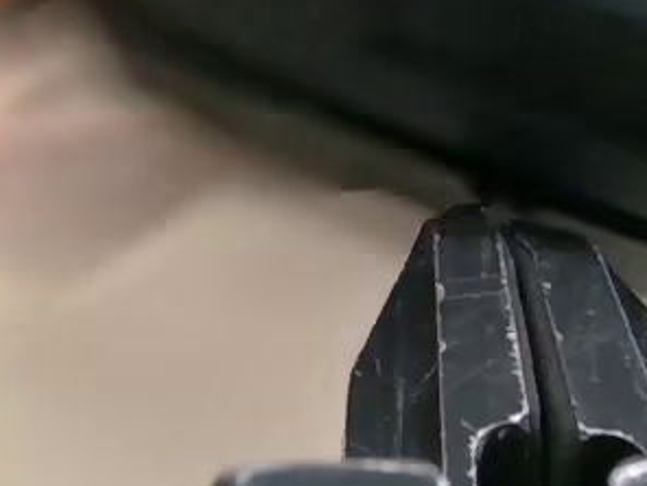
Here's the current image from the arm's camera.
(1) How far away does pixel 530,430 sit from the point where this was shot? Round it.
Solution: 6 centimeters
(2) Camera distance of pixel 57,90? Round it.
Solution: 14 centimeters
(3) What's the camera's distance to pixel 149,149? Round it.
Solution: 14 centimeters
